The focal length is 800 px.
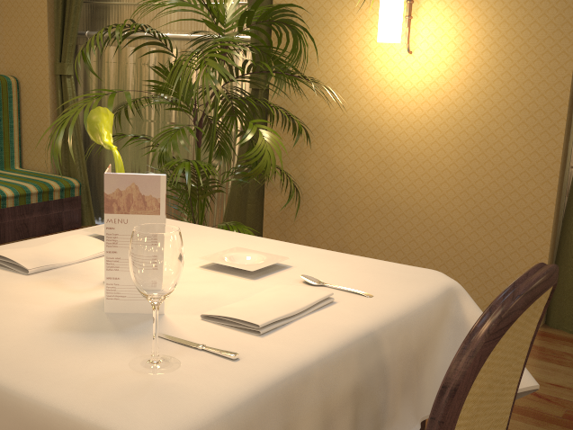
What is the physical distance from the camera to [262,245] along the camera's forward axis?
2136 millimetres

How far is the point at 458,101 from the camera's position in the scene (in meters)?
4.01

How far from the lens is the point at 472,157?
4.01 m

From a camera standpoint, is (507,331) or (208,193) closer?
(507,331)

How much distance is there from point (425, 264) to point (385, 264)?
89.6 inches

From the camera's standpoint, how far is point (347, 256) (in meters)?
2.06

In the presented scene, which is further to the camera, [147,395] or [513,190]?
[513,190]

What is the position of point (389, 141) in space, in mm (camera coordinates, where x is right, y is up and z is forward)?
(537, 384, 4238)

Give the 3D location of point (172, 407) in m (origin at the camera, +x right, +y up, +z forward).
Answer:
(-0.16, -0.28, 1.14)

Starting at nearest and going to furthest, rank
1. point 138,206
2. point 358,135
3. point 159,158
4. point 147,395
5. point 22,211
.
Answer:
point 147,395
point 138,206
point 159,158
point 358,135
point 22,211

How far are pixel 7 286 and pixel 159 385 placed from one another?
2.00 ft

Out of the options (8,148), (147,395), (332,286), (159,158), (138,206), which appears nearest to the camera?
(147,395)

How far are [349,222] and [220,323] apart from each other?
298 centimetres

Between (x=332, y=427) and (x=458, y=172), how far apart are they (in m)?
2.81

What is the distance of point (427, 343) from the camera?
1.74 meters

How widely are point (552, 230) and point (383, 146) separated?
3.15ft

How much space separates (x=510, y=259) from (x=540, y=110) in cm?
73

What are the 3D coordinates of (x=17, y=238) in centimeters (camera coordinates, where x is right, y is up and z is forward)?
(-175, -15, 511)

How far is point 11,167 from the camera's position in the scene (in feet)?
18.9

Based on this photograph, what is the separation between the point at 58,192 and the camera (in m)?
5.35

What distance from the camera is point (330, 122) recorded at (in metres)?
4.41

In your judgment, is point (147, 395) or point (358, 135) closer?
point (147, 395)

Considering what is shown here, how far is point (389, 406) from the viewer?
1593mm
